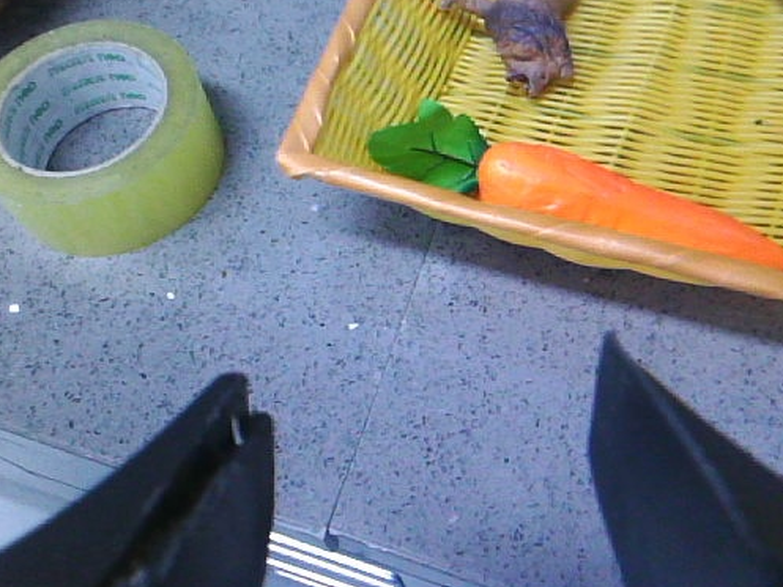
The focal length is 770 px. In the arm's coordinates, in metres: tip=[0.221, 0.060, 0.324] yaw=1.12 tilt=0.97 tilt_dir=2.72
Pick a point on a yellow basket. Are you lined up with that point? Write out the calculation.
Yellow basket: at (708, 95)
Where the gripper would land if lowered straight down: below the picture
Error right in the picture ≈ 0.139 m
Error up in the picture ≈ 0.237 m
Picture right, in the arm's axes = (cos(yaw), sin(yaw)) = (cos(1.12), sin(1.12)) = (0.436, 0.900)
Picture up, in the arm's axes = (-sin(yaw), cos(yaw)) = (-0.900, 0.436)
Move = error right · picture right + error up · picture up = 0.139 · (0.436, 0.900) + 0.237 · (-0.900, 0.436) = (-0.153, 0.228) m
Target = tip + move = (0.221, 0.060) + (-0.153, 0.228) = (0.068, 0.288) m
Length of the move = √((-0.153)² + 0.228²) = 0.275 m
Lined up (within 0.02 m)? 0.275 ≥ 0.02, so no
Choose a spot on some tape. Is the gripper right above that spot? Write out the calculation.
Tape: at (81, 71)
Where the gripper would land if lowered straight down: below the picture
Error right in the picture ≈ -0.180 m
Error up in the picture ≈ 0.246 m
Picture right, in the arm's axes = (cos(yaw), sin(yaw)) = (cos(1.12), sin(1.12)) = (0.436, 0.900)
Picture up, in the arm's axes = (-sin(yaw), cos(yaw)) = (-0.900, 0.436)
Move = error right · picture right + error up · picture up = -0.180 · (0.436, 0.900) + 0.246 · (-0.900, 0.436) = (-0.300, -0.055) m
Target = tip + move = (0.221, 0.060) + (-0.300, -0.055) = (-0.079, 0.005) m
Length of the move = √((-0.300)² + (-0.055)²) = 0.305 m
Lined up (within 0.02 m)? 0.305 ≥ 0.02, so no
